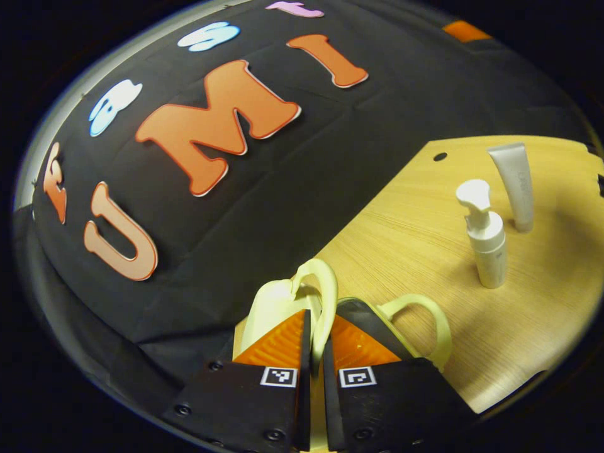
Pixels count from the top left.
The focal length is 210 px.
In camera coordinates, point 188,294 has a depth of 21.0 in.
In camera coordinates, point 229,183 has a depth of 19.0 in.
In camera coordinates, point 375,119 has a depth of 20.6 in.
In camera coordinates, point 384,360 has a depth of 2.7 in.
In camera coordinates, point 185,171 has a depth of 17.0 in.
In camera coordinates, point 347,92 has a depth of 18.5 in.
